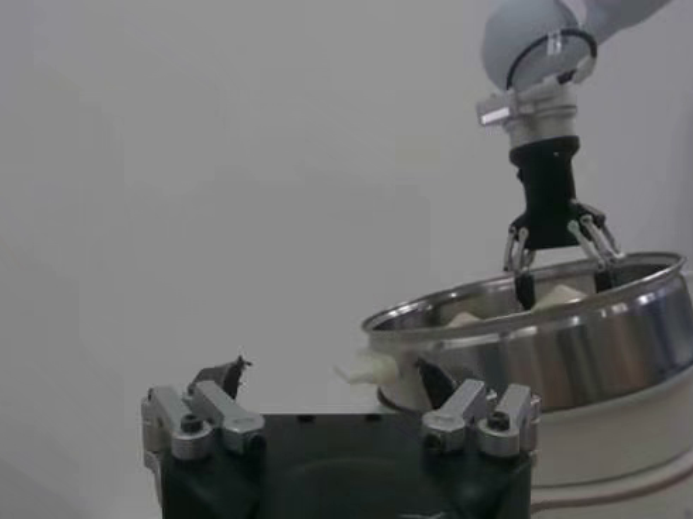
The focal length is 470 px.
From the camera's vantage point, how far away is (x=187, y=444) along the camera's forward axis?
14.3cm

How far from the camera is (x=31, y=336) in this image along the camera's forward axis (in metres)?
0.612

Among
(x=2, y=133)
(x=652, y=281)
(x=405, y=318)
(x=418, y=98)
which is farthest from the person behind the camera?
(x=418, y=98)

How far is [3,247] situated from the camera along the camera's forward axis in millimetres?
607

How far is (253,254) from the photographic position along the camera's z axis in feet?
2.329

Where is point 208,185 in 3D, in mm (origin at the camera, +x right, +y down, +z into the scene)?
(-212, -113, 695)

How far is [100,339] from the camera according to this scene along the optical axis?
0.639 metres

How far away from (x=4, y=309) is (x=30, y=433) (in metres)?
0.177

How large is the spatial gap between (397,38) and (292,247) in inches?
15.92

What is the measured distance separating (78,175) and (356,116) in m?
0.440

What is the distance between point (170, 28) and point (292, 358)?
544mm

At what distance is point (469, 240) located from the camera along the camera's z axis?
2.692 feet

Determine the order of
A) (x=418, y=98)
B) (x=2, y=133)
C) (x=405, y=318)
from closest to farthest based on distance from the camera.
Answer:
(x=405, y=318) < (x=2, y=133) < (x=418, y=98)

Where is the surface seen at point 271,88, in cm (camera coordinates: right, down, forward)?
(-12.1, -27.3, 73.4)

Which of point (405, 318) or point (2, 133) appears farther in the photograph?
point (2, 133)

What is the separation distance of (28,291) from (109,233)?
13.5 centimetres

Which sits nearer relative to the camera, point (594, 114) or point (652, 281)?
point (652, 281)

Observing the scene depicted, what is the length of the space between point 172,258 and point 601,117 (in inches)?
32.49

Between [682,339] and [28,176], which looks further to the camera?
[28,176]

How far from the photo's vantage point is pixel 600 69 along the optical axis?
3.038ft

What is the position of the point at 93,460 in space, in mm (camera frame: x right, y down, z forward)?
(-361, 287, 628)

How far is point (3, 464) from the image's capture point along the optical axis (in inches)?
23.39

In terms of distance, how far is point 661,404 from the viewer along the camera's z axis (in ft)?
1.057
